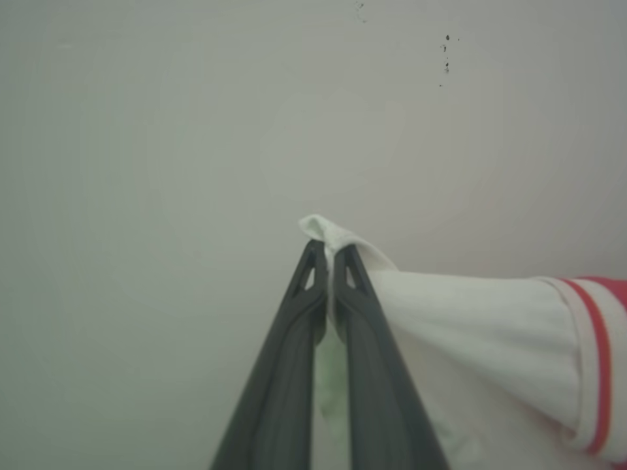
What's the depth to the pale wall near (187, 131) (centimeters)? 40.2 cm
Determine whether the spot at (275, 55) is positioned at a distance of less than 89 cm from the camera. yes
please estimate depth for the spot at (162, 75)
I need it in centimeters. 37.3 cm
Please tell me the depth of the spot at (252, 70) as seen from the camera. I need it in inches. 14.9 in
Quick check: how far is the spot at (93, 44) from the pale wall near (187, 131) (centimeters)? 13.2 cm
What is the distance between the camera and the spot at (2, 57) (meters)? 0.361 m
